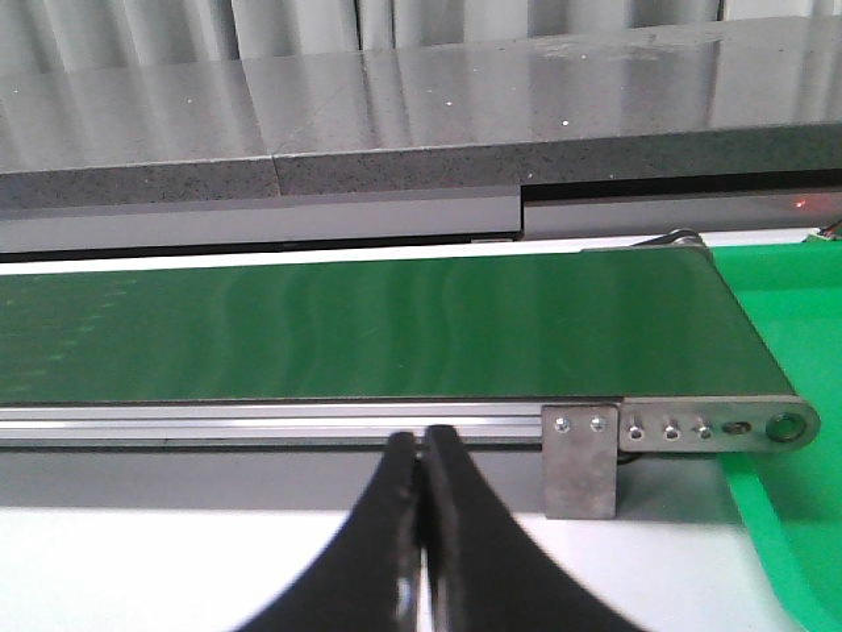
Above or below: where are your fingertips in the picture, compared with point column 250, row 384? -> In the picture, the fingertips are below point column 250, row 384.
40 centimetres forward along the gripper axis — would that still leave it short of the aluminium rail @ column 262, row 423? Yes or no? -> No.
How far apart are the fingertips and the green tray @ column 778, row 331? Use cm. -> Something like 38.6 centimetres.
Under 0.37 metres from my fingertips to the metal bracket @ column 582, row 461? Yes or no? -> Yes.
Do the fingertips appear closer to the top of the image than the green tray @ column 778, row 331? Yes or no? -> No.
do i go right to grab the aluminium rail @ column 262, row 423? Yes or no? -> No.
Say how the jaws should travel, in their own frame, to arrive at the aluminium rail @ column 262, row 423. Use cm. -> The gripper should go 7.7 centimetres left, 9.3 centimetres down and 17.3 centimetres forward.
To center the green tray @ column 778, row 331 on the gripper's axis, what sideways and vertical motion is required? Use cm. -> In gripper coordinates, pointing the fingers straight at the green tray @ column 778, row 331 calls for a shift of 23.5 centimetres right and 9.6 centimetres down.
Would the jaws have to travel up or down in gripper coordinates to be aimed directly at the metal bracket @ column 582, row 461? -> In the end effector's frame, pointing straight at the metal bracket @ column 582, row 461 requires the gripper to move down.
